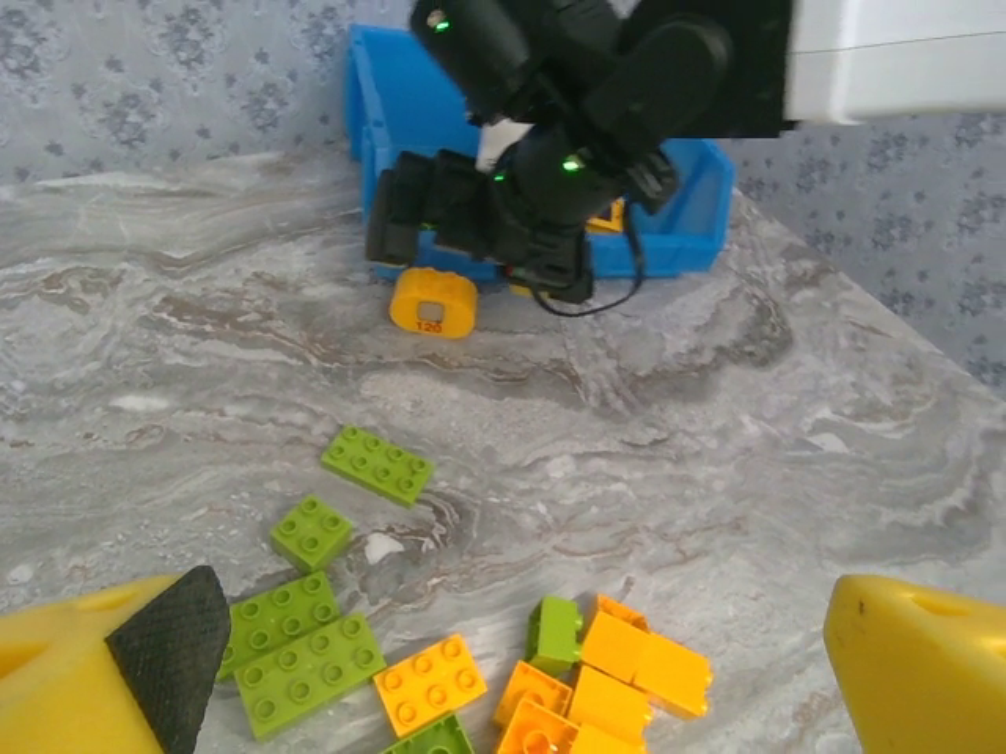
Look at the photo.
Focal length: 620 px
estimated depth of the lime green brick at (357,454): 38.5 cm.
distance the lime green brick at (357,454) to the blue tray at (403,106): 36.3 cm.
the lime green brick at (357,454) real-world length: 6.3 cm.
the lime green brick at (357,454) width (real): 3.0 cm.
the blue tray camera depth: 58.1 cm.
